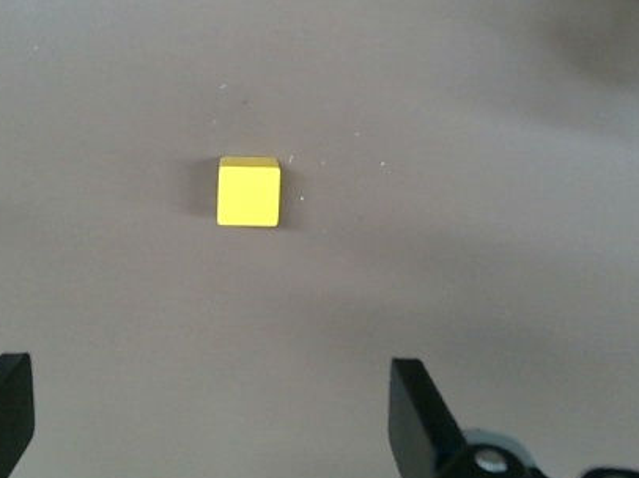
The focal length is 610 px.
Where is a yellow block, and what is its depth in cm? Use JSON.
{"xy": [247, 180], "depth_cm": 49.3}
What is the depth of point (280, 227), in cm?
55.1
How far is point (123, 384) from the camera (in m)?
0.576
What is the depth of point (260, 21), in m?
0.522
